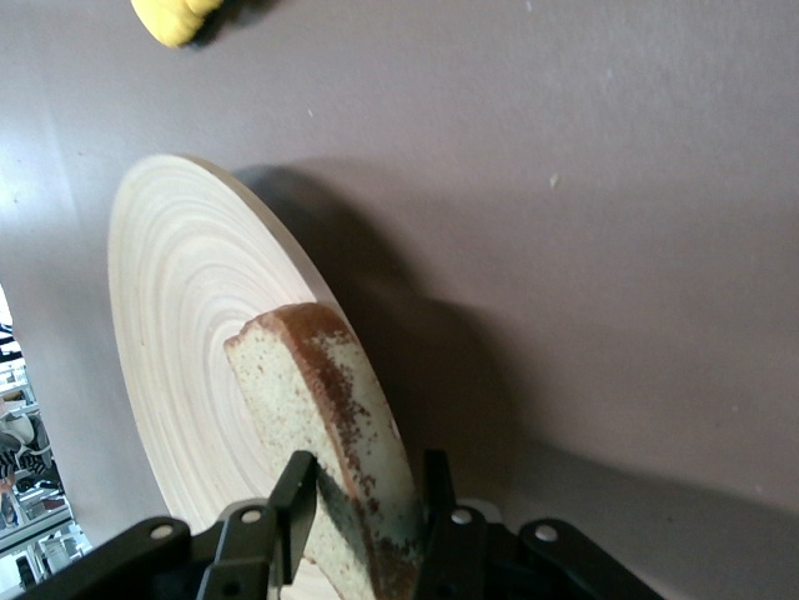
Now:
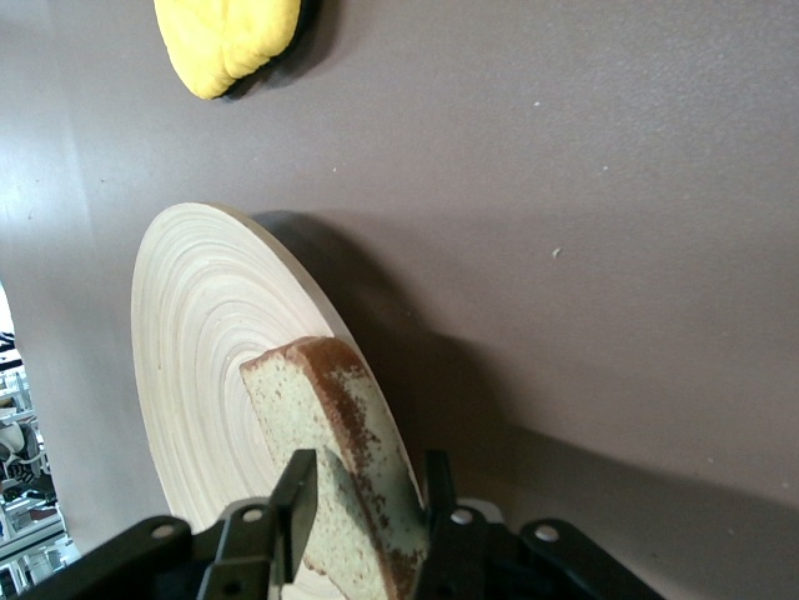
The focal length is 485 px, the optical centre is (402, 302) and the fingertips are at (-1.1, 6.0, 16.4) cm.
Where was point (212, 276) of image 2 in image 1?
[188, 240]
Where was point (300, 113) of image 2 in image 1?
[273, 53]
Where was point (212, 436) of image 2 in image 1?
[200, 414]
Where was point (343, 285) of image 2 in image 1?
[326, 244]
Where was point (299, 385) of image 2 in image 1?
[278, 356]
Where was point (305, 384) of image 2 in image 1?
[283, 353]
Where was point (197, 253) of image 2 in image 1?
[171, 214]
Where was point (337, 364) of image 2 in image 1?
[319, 329]
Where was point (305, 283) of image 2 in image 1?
[283, 240]
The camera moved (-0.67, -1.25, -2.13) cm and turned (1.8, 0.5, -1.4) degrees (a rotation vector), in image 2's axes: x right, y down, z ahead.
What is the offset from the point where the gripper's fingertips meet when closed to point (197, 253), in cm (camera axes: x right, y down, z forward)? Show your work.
Match in image 1: (171, 214)
Lens distortion: small
Without the rotation = (171, 214) rotated by (-1.8, -0.5, 1.4) degrees = (169, 224)
Parallax in y = 224 - 253 = -29 px
Pixels from centre = 224 - 302 = -78 px
Depth = (focal length · move down - pixels from centre · move ahead) / parallax = (485 · (-1.25) - (-78) · (-2.13)) / (-29) = (-606.25 - 166.14) / (-29) = -772.39 / (-29) = 26.6 cm
Right of the camera = (x - centre x) · depth / focal length = (197 - 402) · 26.6 / 485 = -11.2 cm
Down from the camera = (y - centre y) · depth / focal length = (253 - 302) · 26.6 / 485 = -2.7 cm
From the fingertips = (right, down, depth) - fingertips = (-11.2, -2.7, 26.6) - (-1.1, 6.0, 16.4) = (-10.1, -8.7, 10.2) cm
Would closing now pinch that exact spot? no
